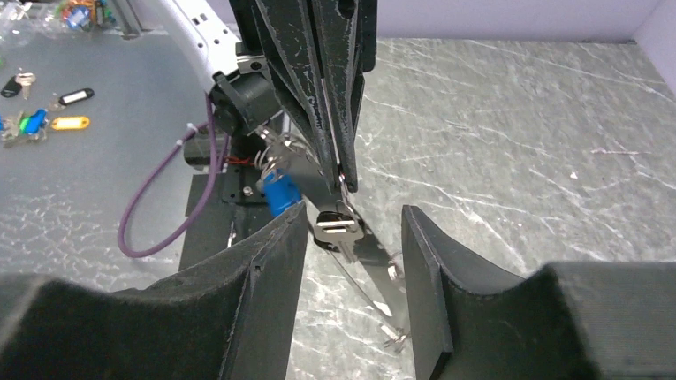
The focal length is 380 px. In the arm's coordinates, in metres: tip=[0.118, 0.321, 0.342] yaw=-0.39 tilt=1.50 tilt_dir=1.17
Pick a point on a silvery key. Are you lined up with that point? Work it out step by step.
Silvery key: pixel (339, 222)
Spot straight below the gripper: (344, 361)
Error right in the picture ≈ -0.007 m
Error up in the picture ≈ 0.018 m
Picture right, in the arm's axes = (cos(yaw), sin(yaw)) = (cos(-0.39), sin(-0.39)) = (0.925, -0.380)
Picture up, in the arm's axes = (-sin(yaw), cos(yaw)) = (0.380, 0.925)
Move = error right × picture right + error up × picture up = -0.007 × (0.925, -0.380) + 0.018 × (0.380, 0.925) = (0.000, 0.019) m
Target = tip + move = (0.118, 0.321) + (0.000, 0.019) = (0.118, 0.340) m
Distance to move = √(0.000² + 0.019²) = 0.019 m
Lined up (within 0.02 m)? 0.019 < 0.02, so yes
